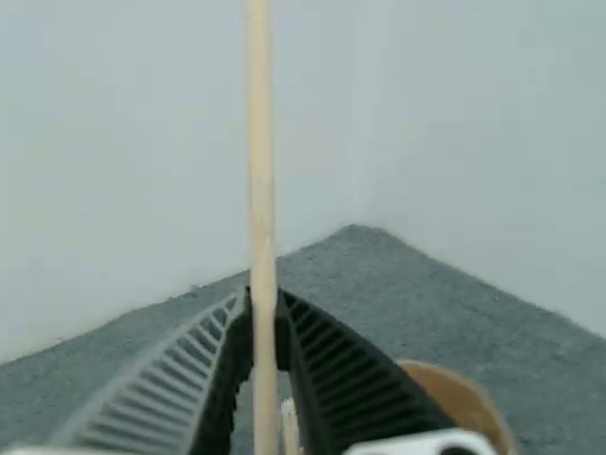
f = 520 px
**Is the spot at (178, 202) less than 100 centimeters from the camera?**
Yep

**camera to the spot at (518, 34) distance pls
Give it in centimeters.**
That's 54.5 centimeters.

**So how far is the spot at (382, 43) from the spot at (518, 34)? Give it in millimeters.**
Looks like 164 millimeters.

